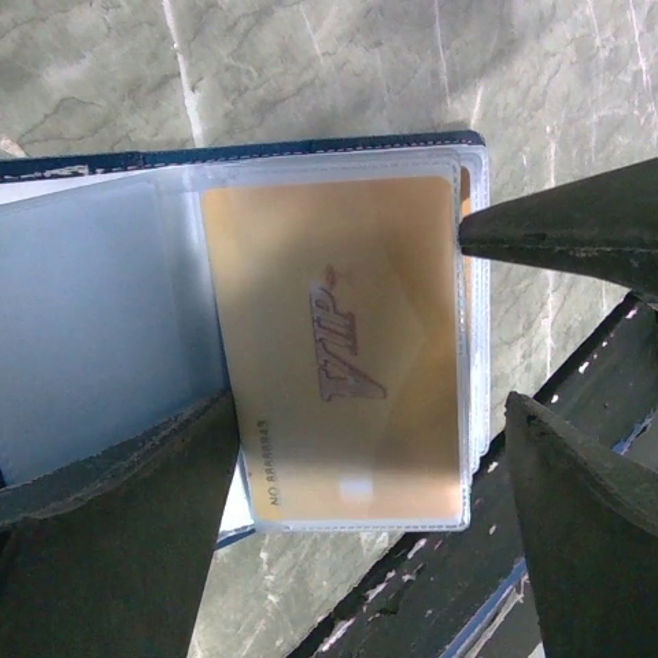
The card holder at <58, 305> from the orange-tan credit card at <332, 252>, distance, in meters?
=> 0.057
For my lab report, what is the width of the orange-tan credit card, in meters?
=> 0.054
Estimate depth: the orange-tan credit card. Use meters.
=> 0.129
